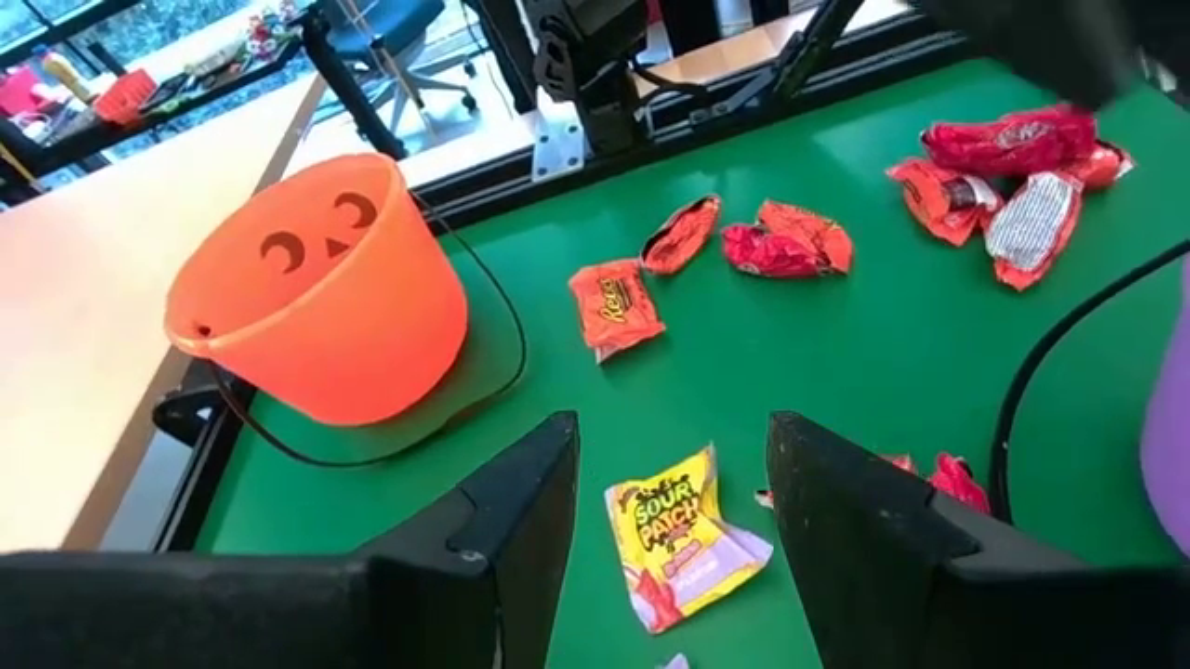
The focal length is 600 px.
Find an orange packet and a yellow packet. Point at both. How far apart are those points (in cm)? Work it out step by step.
Orange packet: at (618, 313), depth ≈ 40.6 cm
Yellow packet: at (692, 556), depth ≈ 28.9 cm
Gap across the image ≈ 12.6 cm
Depth gap = 40.6 - 28.9 = 11.7 cm
Straight-line distance = √(gap across the image² + depth gap²) = √(12.6² + 11.7²) = 17.2 cm
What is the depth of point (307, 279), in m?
0.478
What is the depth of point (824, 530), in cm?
8.2
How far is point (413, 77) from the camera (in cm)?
265.0
